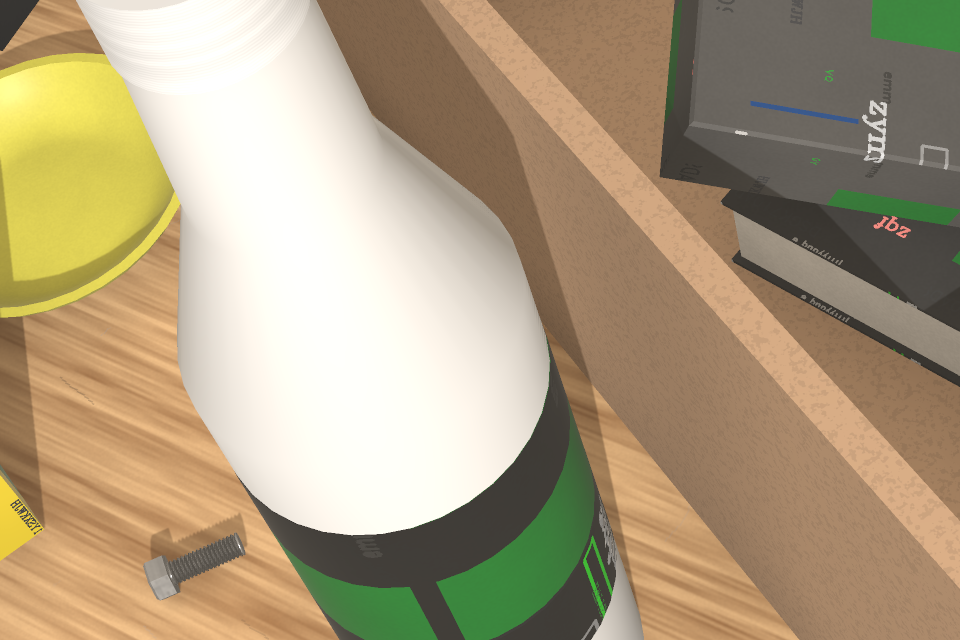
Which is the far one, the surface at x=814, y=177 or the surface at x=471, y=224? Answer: The surface at x=814, y=177, by depth.
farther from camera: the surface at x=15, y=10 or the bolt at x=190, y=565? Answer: The surface at x=15, y=10 is the more distant one.
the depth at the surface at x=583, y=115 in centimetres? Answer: Approximately 38.3 centimetres.
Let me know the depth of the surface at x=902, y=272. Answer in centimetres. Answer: The surface at x=902, y=272 sits about 46.0 centimetres away.
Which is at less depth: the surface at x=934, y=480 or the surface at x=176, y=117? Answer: Looks like the surface at x=176, y=117.
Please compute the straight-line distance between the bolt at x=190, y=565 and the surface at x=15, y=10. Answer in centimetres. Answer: Somewhere around 19.6 centimetres.
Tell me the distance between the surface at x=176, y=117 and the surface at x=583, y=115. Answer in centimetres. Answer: 11.7 centimetres
